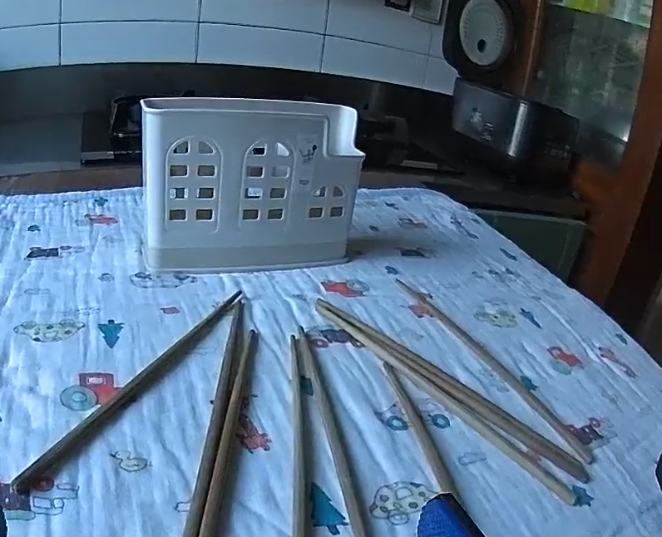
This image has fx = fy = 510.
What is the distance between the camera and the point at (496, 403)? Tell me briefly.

Approximately 346 mm.

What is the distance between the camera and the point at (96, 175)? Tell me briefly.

Approximately 641 mm.

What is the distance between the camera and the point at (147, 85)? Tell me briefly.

Approximately 1122 mm.

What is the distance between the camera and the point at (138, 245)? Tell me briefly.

Approximately 462 mm.

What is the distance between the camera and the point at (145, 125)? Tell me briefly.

Approximately 377 mm.

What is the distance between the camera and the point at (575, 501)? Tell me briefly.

Approximately 275 mm.

